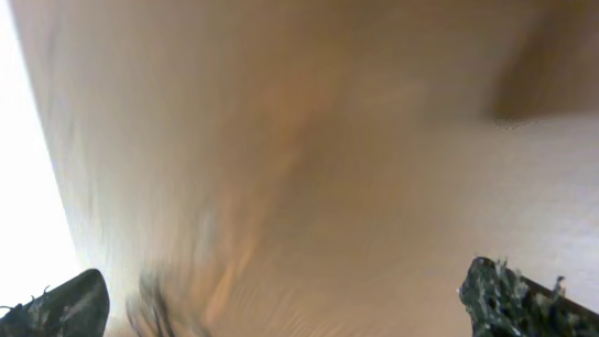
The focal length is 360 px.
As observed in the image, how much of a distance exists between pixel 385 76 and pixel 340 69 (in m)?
0.019

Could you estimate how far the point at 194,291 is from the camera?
1.183ft

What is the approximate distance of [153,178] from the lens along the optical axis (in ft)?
0.963

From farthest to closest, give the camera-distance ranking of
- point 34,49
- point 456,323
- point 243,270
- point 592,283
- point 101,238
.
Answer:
point 101,238
point 34,49
point 243,270
point 456,323
point 592,283

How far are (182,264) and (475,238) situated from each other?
11.00 inches

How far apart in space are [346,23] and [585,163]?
8.9 centimetres

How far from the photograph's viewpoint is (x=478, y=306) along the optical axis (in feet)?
0.291

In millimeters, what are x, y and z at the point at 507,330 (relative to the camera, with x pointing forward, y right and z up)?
(79, 44, -35)

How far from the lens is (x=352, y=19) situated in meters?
0.131

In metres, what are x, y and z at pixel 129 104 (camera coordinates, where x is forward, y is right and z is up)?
(0.258, -0.127, 0.048)

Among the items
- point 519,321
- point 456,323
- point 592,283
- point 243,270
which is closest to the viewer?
point 519,321

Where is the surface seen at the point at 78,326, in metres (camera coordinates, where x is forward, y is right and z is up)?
(0.078, -0.050, -0.036)

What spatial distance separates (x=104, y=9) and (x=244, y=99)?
4.83 inches

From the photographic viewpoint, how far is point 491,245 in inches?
5.66

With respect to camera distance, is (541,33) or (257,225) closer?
(541,33)

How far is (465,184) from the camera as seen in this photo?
0.452ft

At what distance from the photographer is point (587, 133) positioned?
10.9cm

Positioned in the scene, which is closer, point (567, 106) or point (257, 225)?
point (567, 106)

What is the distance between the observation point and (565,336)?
2.57 inches

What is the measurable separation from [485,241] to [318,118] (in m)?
0.084

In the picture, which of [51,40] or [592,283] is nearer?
[592,283]

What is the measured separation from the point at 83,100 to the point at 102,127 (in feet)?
0.098

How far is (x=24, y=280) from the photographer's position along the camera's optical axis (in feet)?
1.923
